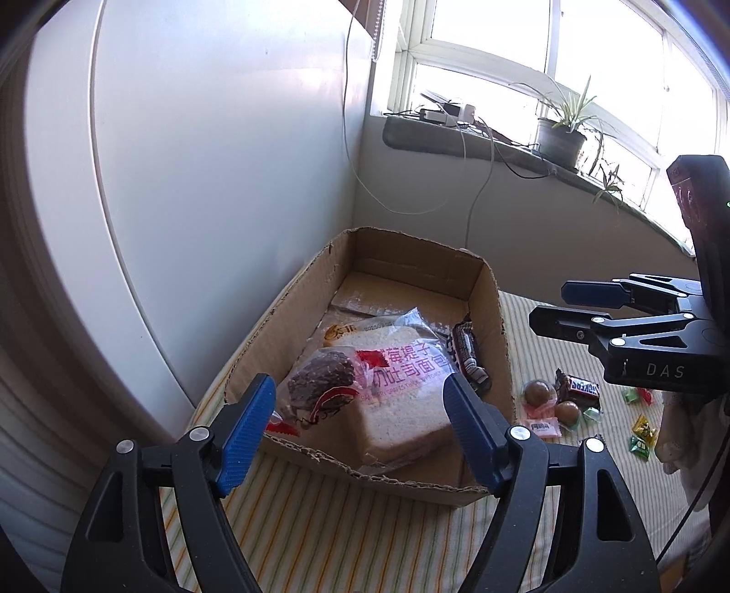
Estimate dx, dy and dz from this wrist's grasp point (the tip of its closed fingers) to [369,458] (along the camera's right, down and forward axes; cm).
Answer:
(0.6, 5.6, 1.5)

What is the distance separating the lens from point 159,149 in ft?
0.369

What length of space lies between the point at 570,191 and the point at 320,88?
24.34 inches

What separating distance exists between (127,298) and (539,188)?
752 millimetres

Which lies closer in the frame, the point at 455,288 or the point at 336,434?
the point at 336,434

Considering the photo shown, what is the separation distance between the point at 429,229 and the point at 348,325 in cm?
52.8

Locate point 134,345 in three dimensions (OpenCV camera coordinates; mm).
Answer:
(-135, 25, 127)

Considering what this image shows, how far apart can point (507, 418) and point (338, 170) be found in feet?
1.555

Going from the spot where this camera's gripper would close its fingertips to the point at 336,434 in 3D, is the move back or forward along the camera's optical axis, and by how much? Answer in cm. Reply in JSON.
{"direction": "forward", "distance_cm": 4.6}

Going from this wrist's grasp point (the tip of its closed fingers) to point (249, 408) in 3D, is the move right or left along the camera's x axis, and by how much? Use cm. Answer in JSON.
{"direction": "left", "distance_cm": 3.7}

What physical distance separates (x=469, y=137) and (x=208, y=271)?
599 mm

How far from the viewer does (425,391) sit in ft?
0.592

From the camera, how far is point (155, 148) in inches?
4.32

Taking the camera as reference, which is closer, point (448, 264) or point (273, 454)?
point (273, 454)

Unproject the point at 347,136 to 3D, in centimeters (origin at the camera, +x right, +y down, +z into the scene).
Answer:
(-2.3, -31.8, 47.0)

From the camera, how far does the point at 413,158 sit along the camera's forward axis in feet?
1.911

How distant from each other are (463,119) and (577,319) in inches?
25.62

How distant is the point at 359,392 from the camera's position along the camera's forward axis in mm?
176

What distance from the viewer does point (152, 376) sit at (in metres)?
0.144

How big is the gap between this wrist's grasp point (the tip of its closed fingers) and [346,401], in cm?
2.6

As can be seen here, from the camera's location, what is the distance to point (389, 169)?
61.2 centimetres

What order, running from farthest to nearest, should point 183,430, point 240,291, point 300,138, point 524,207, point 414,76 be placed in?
point 414,76
point 524,207
point 300,138
point 240,291
point 183,430

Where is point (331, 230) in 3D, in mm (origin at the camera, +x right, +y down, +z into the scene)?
(-55, -145, 544)

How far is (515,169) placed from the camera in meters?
0.528

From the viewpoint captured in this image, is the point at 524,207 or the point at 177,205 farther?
the point at 524,207

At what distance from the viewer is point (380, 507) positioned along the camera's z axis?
0.486 ft

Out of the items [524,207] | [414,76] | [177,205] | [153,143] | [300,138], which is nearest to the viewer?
[153,143]
